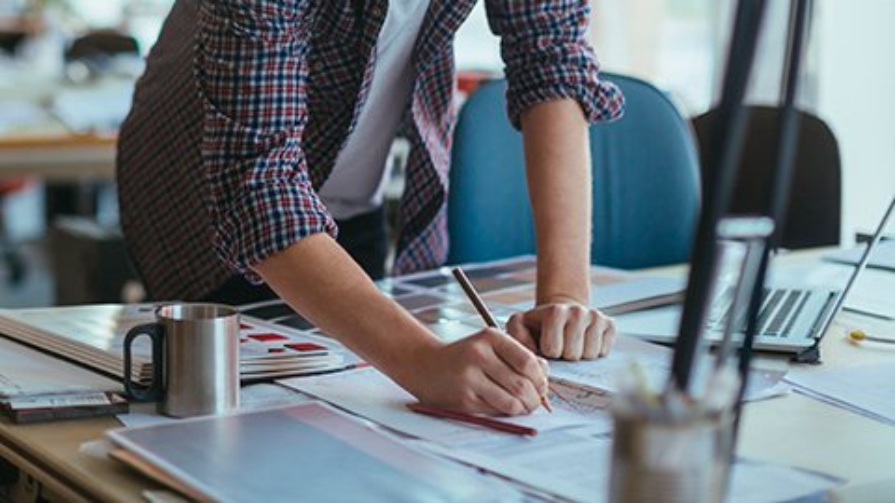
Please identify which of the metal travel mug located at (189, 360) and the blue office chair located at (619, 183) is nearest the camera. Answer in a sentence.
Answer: The metal travel mug is closest.
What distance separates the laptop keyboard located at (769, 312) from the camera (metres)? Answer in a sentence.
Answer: It's about 2.40 m away.
